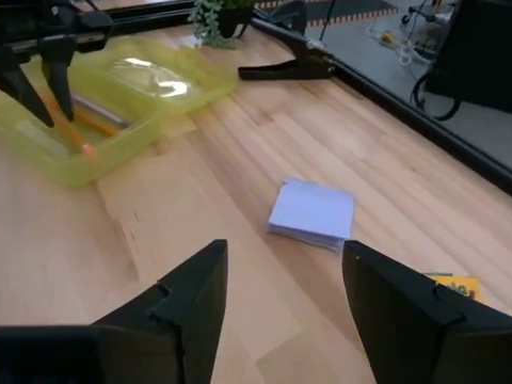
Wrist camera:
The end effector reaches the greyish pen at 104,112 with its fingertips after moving 198 mm left, 1 mm up and 334 mm forward.
